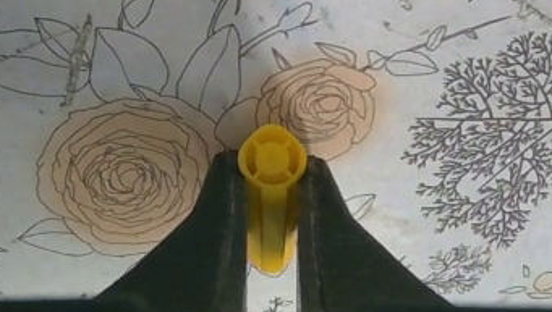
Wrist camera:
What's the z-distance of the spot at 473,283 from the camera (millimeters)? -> 189 millimetres
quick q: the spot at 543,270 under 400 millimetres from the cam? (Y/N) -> Y
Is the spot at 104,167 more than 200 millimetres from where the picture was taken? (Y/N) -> N
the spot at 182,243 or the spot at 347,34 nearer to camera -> the spot at 182,243
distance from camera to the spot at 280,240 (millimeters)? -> 147 millimetres
